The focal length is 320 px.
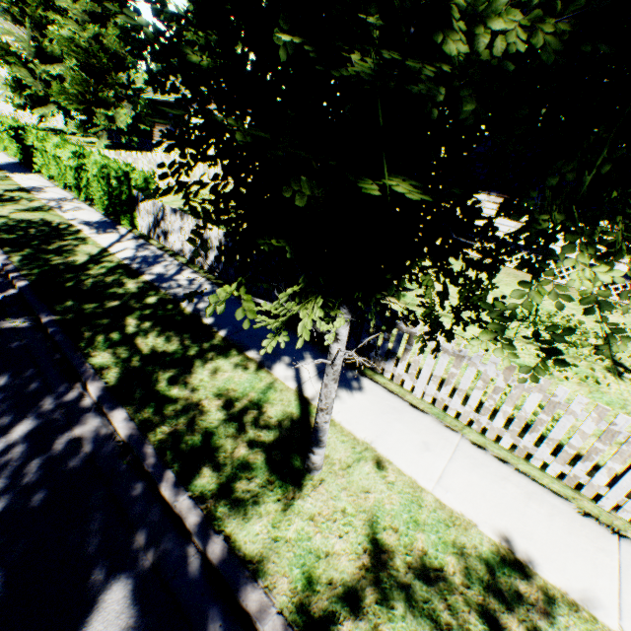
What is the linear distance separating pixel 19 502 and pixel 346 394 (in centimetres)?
388

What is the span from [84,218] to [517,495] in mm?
13210

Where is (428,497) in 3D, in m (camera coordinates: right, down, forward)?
(1.29, 2.08, 3.61)

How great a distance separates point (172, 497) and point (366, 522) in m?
2.01

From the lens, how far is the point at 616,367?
700 cm

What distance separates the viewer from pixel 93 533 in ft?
9.68

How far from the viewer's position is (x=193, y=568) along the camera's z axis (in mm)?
2832

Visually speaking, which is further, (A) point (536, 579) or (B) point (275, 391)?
(B) point (275, 391)

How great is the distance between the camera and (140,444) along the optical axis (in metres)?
3.68

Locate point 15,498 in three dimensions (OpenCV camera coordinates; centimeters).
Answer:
(-296, 180, 311)

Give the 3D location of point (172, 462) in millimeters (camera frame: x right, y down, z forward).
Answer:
(-1607, 1652, 3535)

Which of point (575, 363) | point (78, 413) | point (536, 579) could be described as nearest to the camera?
point (536, 579)

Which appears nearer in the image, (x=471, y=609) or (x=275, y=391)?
(x=471, y=609)

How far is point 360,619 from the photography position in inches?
102

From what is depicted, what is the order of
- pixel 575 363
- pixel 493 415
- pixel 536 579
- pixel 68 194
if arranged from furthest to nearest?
pixel 68 194, pixel 575 363, pixel 493 415, pixel 536 579

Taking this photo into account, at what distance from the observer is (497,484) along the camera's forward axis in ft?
12.7

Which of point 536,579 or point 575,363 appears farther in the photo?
point 575,363

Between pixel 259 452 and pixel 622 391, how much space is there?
711 cm

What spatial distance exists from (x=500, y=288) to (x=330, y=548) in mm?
10051

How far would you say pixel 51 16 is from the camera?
22.9 metres

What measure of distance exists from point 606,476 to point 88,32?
1386 inches

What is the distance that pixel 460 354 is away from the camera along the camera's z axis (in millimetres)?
4469

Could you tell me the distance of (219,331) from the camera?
5.88m
